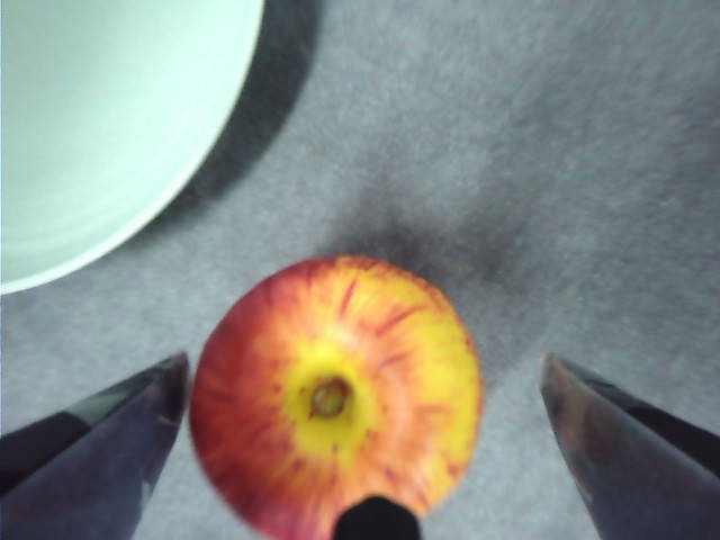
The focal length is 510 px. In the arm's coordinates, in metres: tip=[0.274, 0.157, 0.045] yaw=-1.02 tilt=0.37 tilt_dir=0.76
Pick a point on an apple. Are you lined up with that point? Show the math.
Apple: pixel (338, 393)
Spot straight below the gripper: (368, 366)
Error right in the picture ≈ -0.005 m
Error up in the picture ≈ -0.003 m
Picture right, in the arm's axes = (cos(yaw), sin(yaw)) = (cos(-1.02), sin(-1.02)) = (0.523, -0.852)
Picture up, in the arm's axes = (-sin(yaw), cos(yaw)) = (0.852, 0.523)
Move = error right * picture right + error up * picture up = -0.005 * (0.523, -0.852) + (-0.003) * (0.852, 0.523) = (-0.005, 0.003) m
Target = tip + move = (0.274, 0.157) + (-0.005, 0.003) = (0.269, 0.160) m
Distance to move = sqrt((-0.005)^2 + 0.003^2) = 0.006 m
Lined up (within 0.02 m)? 0.006 < 0.02, so yes
